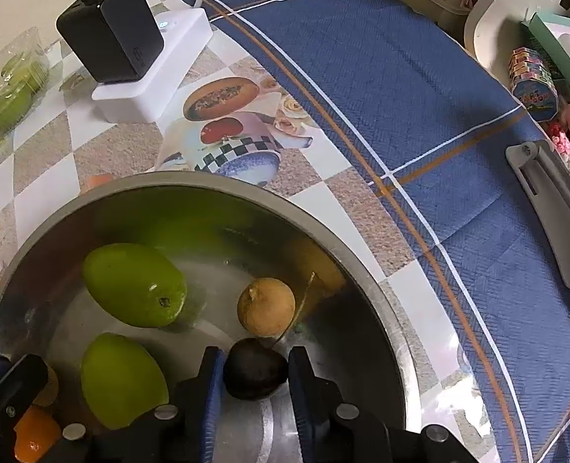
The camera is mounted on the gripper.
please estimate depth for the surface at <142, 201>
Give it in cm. 13.4 cm
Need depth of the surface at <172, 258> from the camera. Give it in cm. 14.7 cm
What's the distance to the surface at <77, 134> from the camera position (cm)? 18.7 cm
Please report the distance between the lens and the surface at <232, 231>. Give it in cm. 14.0 cm
